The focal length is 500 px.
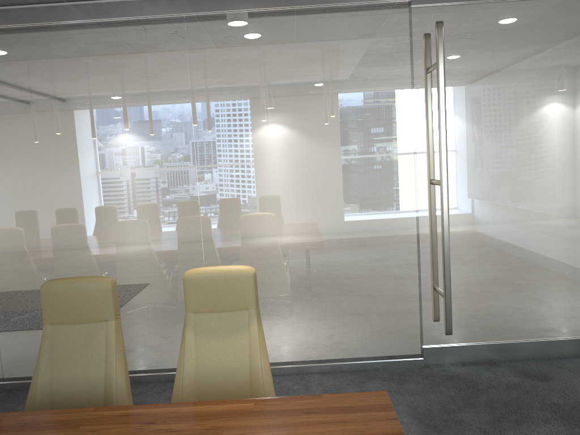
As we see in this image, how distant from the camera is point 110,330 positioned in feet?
9.46

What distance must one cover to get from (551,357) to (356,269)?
6.70 feet

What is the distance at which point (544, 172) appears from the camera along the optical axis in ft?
15.1

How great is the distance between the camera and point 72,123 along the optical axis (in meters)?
4.53

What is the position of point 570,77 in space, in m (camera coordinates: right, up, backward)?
(2.51, 1.25, -4.50)

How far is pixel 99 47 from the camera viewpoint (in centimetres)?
446

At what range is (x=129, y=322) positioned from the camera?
4.72m

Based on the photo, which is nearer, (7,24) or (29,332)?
(7,24)

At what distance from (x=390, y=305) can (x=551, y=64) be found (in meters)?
2.61

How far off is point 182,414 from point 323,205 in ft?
8.75

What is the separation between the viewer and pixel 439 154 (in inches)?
173

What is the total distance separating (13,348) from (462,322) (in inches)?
167

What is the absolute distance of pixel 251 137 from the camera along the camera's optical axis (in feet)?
14.9

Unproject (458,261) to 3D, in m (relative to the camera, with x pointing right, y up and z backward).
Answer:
(1.57, -0.41, -4.68)

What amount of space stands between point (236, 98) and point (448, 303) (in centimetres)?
264

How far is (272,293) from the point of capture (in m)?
4.68

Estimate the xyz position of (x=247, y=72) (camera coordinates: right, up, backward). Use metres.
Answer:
(-0.38, 1.29, -4.47)

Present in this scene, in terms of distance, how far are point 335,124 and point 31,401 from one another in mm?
3138

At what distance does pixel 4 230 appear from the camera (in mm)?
4632
